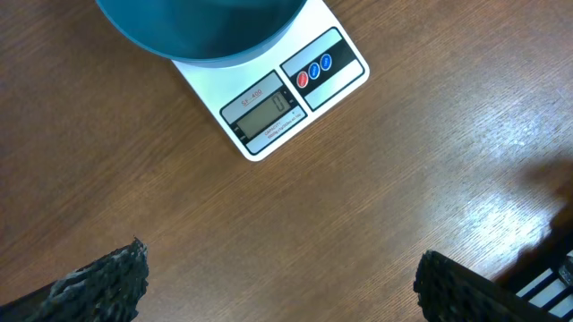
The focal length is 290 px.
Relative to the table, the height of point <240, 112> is 2 cm.
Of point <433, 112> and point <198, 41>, point <433, 112> is lower.
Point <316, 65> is 2 cm above the table.
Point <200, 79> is 2 cm above the table.
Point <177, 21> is 4 cm above the table.
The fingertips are 21 cm off the table.
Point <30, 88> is 0 cm above the table.
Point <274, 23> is 4 cm above the table.
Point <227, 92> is 2 cm above the table.
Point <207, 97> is 2 cm above the table.
